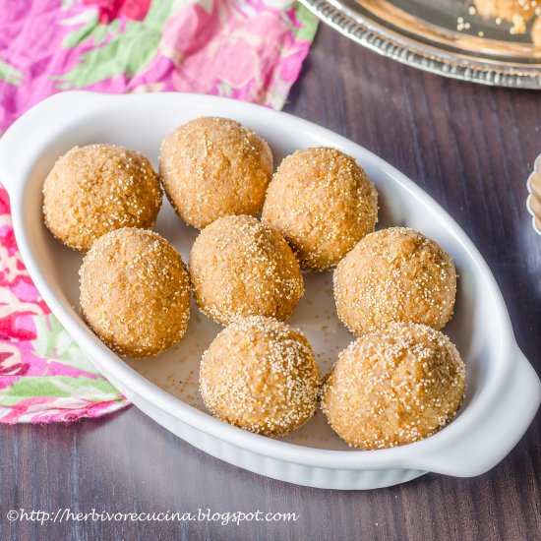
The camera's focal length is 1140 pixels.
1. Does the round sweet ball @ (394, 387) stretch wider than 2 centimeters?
Yes
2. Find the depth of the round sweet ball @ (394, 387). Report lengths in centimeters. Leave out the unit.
36.1
